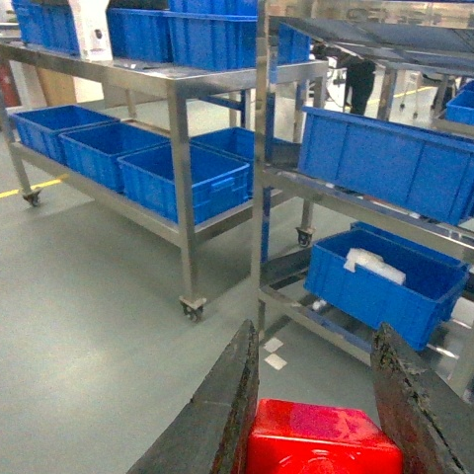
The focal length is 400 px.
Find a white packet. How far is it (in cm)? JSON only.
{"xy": [374, 265], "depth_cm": 116.0}
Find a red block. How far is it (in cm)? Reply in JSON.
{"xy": [322, 447], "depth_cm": 7.9}
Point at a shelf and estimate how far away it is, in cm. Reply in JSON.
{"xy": [263, 178], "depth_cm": 111.4}
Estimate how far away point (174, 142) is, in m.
1.19
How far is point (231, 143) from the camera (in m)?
1.96
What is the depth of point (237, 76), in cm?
126.9
